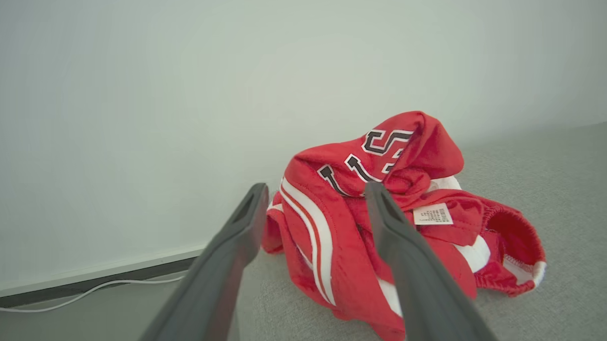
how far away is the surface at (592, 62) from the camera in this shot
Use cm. 46.4
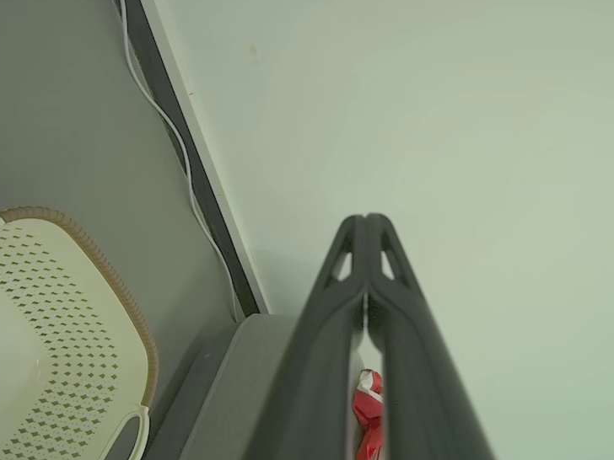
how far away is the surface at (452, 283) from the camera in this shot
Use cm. 74.1
